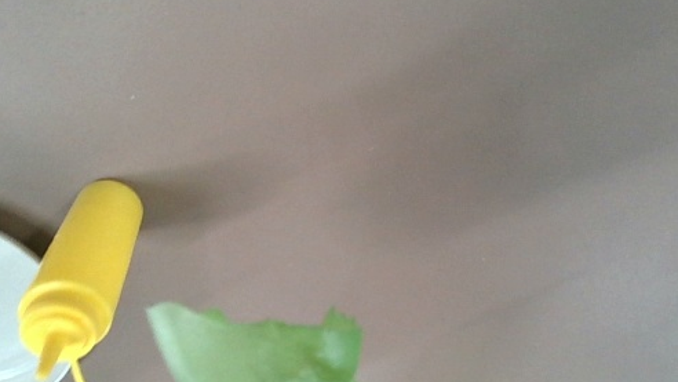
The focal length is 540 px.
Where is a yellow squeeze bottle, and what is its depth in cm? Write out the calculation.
Position in the image: (68, 308)
Edge pixels: (29, 288), (115, 303)
Size in the image = √((115 − 29)² + (303 − 288)²) = 87 px
Real size ≈ 4.4 cm
Depth = focal length × real size ÷ size in the image = 540 × 4.4 ÷ 87 = 27.3 cm
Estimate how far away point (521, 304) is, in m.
0.514
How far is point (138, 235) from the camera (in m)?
0.416
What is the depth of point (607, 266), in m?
0.506
